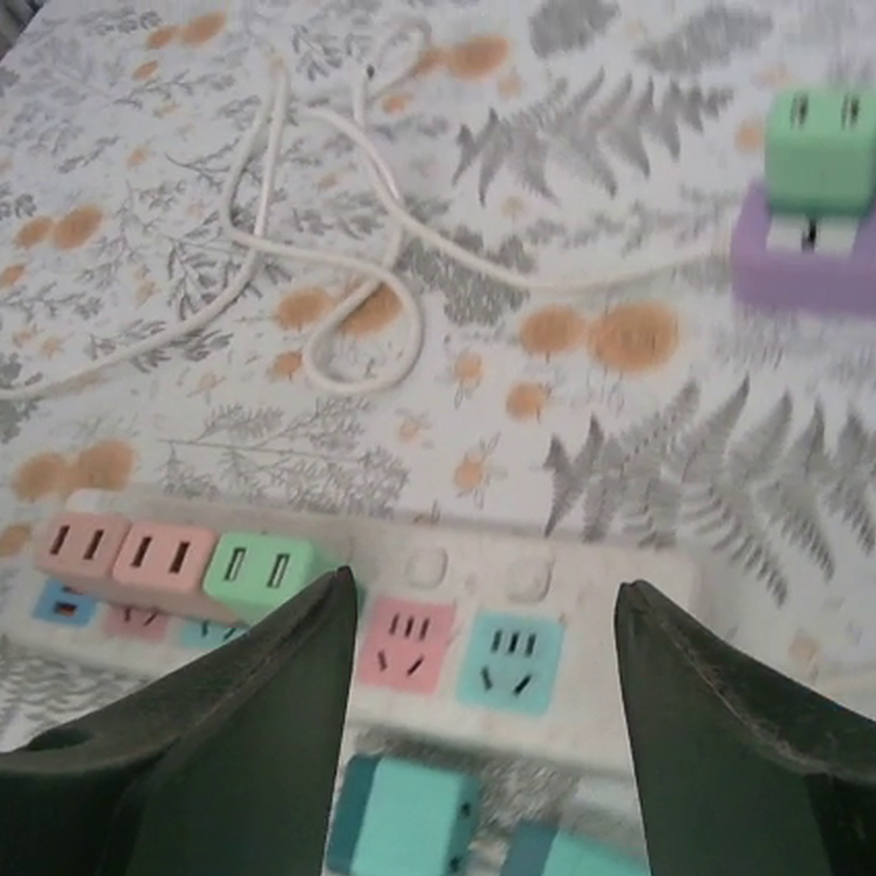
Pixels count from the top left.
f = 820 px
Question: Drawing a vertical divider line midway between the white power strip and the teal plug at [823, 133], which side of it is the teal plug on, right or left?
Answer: right

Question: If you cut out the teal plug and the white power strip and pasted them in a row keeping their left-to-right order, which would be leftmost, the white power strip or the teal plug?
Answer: the white power strip

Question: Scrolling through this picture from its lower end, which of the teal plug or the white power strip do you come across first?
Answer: the white power strip

